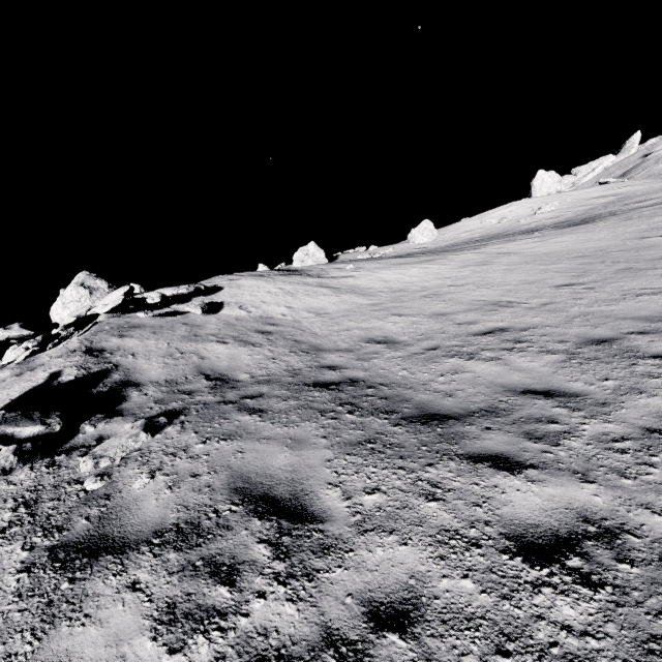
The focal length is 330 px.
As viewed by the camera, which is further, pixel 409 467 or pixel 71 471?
pixel 71 471

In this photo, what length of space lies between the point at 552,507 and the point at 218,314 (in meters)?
11.6

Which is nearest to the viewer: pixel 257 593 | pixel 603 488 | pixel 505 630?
pixel 505 630

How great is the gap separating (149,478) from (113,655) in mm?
1838

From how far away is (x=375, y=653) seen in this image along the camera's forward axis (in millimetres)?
2188

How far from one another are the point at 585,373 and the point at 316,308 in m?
8.77

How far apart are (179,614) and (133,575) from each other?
65 centimetres

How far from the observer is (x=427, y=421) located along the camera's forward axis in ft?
15.4

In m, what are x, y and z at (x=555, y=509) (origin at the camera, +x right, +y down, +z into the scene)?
(2.05, 1.62, 3.01)

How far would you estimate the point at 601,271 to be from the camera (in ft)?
36.3

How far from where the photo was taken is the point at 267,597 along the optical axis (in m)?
2.59

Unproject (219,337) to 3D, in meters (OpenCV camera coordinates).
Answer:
(-3.15, 0.19, 9.39)

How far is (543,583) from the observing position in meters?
2.46

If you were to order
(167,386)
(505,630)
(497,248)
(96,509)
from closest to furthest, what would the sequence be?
(505,630)
(96,509)
(167,386)
(497,248)

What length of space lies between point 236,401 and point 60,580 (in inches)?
125

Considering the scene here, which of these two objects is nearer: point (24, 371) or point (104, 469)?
point (104, 469)

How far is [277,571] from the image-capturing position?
2771 mm

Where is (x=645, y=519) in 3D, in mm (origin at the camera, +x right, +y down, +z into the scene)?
(2689, 1612, 2826)

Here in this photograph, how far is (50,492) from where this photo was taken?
3.98 metres

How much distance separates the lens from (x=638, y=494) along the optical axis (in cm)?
307

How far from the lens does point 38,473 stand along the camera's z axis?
4359 mm

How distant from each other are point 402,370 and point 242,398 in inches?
126

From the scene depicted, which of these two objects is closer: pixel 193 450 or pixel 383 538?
pixel 383 538
